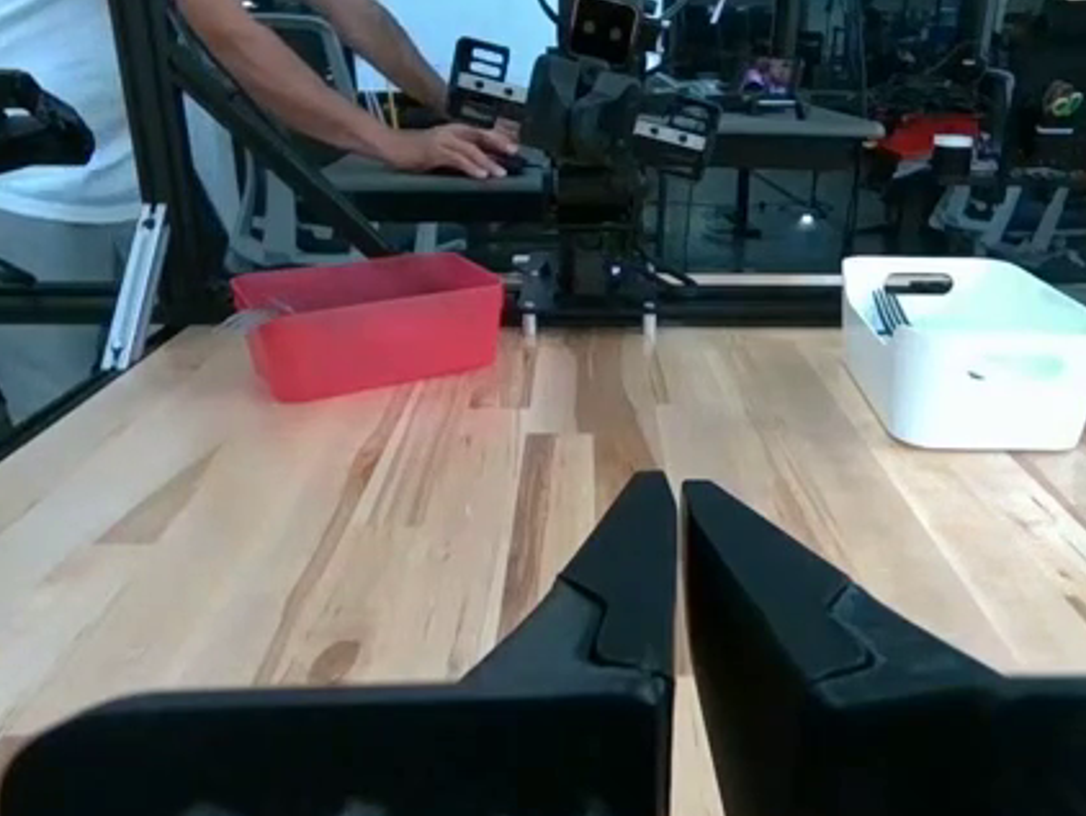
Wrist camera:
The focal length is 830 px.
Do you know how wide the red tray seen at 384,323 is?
Around 18.3 cm
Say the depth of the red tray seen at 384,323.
Around 60.1 cm
